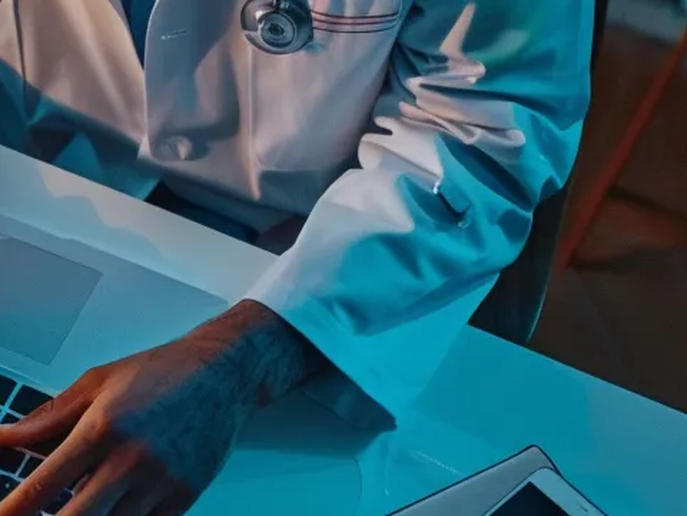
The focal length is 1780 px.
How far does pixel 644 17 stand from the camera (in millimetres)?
2698

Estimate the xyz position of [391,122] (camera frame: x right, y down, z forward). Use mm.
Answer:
(36, -108, 1466)

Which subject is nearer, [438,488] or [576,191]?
[438,488]

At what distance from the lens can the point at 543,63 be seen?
4.72ft

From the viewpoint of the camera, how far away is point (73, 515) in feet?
3.67

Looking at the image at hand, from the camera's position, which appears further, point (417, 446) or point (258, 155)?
point (258, 155)

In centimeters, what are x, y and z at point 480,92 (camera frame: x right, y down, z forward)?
(10, -13, 143)

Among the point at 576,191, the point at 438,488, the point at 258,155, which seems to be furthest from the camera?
the point at 576,191

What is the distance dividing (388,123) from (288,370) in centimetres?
29

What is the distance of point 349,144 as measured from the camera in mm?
1533

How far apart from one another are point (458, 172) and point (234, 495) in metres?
0.32

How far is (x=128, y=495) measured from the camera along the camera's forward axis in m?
1.15

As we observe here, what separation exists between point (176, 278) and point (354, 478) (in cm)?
20

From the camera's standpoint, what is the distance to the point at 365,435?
1300 millimetres

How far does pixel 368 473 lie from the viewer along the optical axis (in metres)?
1.28

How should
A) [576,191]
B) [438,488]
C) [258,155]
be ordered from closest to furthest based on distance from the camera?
[438,488] → [258,155] → [576,191]

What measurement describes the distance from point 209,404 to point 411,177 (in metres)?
0.28

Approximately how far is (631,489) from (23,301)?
45cm

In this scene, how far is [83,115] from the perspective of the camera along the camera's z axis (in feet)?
5.19

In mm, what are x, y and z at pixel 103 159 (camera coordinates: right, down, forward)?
(-219, -91, 1635)

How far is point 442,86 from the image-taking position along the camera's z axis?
1435 millimetres

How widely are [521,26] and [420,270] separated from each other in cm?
21
